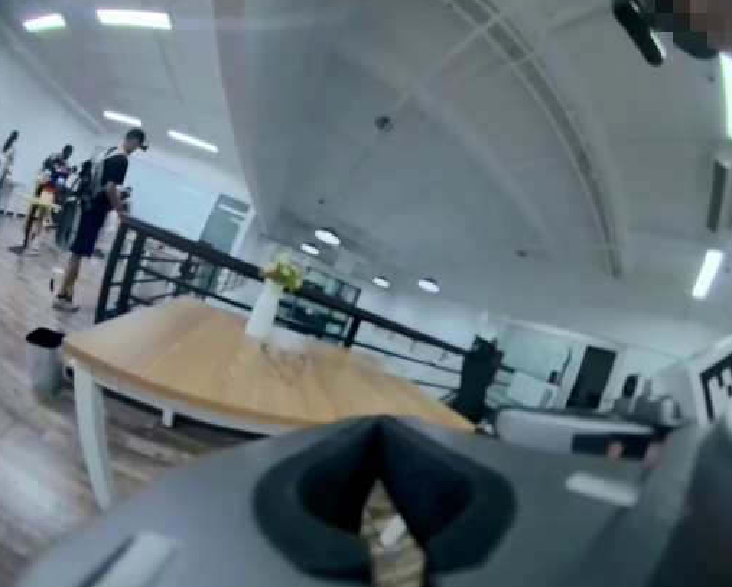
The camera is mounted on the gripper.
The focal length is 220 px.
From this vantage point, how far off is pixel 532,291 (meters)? about 4.76 meters
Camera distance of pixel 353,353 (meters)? about 1.21 meters
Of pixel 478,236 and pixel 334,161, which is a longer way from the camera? pixel 478,236
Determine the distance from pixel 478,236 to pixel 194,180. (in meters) about 6.27 meters
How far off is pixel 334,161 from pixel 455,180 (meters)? about 2.10 meters
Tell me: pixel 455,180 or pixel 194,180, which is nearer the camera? pixel 455,180
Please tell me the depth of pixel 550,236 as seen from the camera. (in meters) about 3.18 meters
